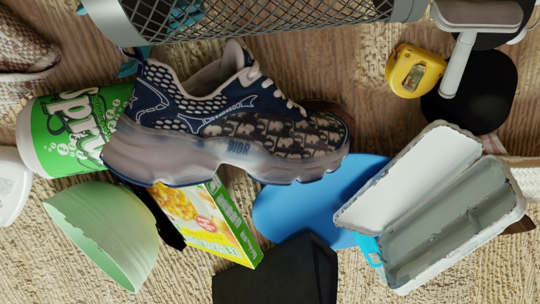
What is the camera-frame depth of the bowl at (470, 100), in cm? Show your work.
Edge pixels: (420, 97), (514, 97)
True span across the line of sight: about 11.3 cm
Span in the image = 514 - 420 = 94 px
Focal length: about 550 px
Distance from the camera = focal length * true span / span in the image = 550 * 11.3 / 94 = 66.1 cm
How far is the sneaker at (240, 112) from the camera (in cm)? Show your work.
Edge pixels: (101, 150), (349, 145)
True span across the line of sight: about 24.6 cm
Span in the image = sqrt((349 - 101)^2 + (150 - 145)^2) = 248 px
Distance from the camera = focal length * true span / span in the image = 550 * 24.6 / 248 = 54.6 cm
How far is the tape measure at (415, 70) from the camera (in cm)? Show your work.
Edge pixels: (389, 56), (441, 77)
True span across the line of sight: about 6.5 cm
Span in the image = sqrt((441 - 389)^2 + (77 - 56)^2) = 56 px
Distance from the camera = focal length * true span / span in the image = 550 * 6.5 / 56 = 63.8 cm
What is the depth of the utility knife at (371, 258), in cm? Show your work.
Edge pixels: (355, 232), (386, 284)
True span across the line of sight: about 8.9 cm
Span in the image = sqrt((386 - 355)^2 + (284 - 232)^2) = 61 px
Distance from the camera = focal length * true span / span in the image = 550 * 8.9 / 61 = 80.2 cm
